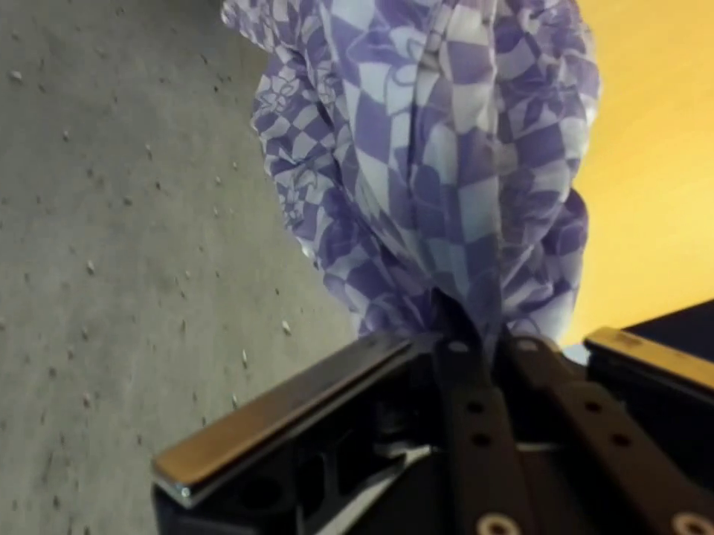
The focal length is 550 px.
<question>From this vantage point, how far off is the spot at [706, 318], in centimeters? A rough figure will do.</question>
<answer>The depth is 222cm.</answer>
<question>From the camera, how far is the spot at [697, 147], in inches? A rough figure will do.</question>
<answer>Roughly 24in.</answer>
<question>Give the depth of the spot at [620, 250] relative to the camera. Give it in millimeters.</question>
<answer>The spot at [620, 250] sits about 793mm away.</answer>
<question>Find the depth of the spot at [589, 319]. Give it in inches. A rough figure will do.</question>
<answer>39in or so.</answer>
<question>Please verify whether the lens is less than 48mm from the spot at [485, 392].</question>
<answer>no</answer>
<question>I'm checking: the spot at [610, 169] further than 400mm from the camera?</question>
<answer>yes</answer>
